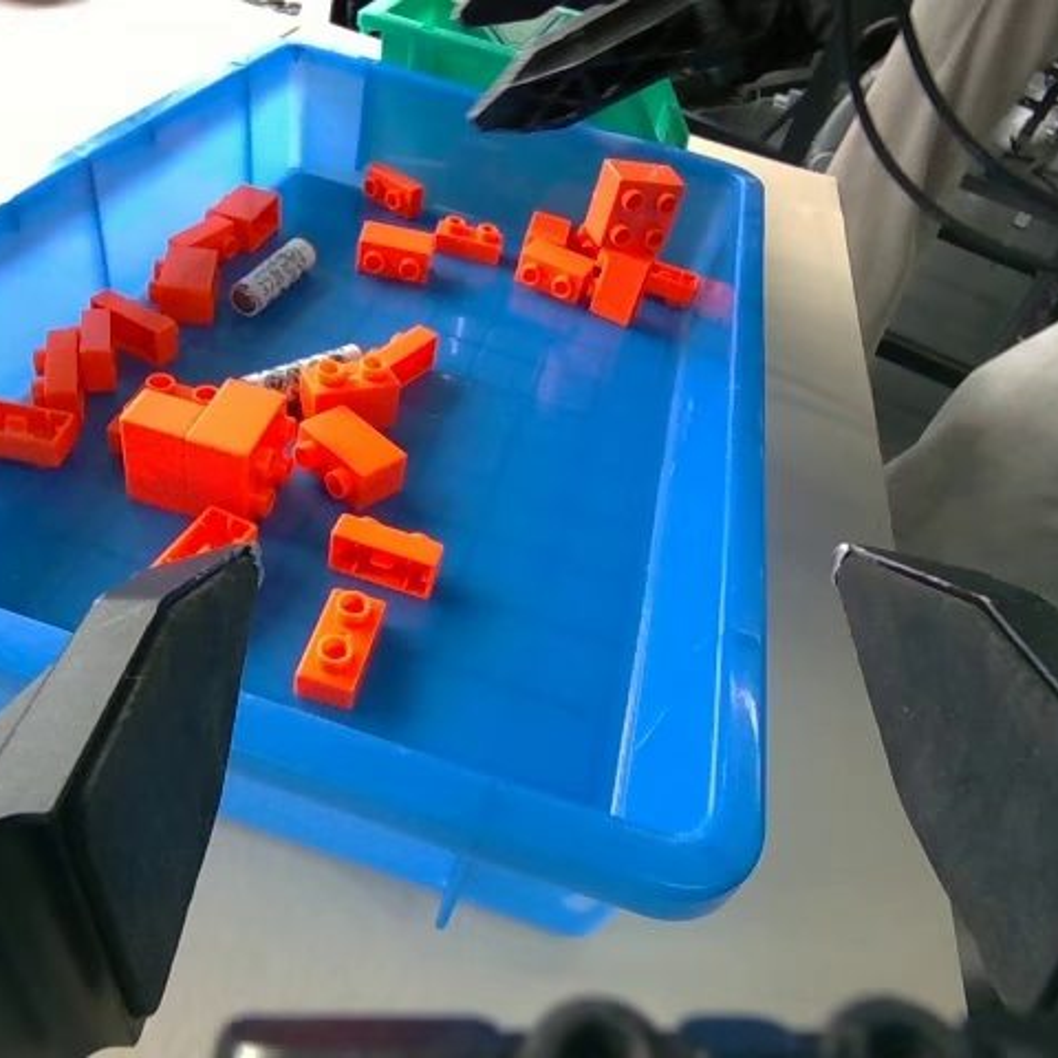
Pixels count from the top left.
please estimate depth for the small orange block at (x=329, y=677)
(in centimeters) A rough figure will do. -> Depth: 21 cm.
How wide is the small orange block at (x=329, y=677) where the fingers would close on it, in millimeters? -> It's about 15 mm across.
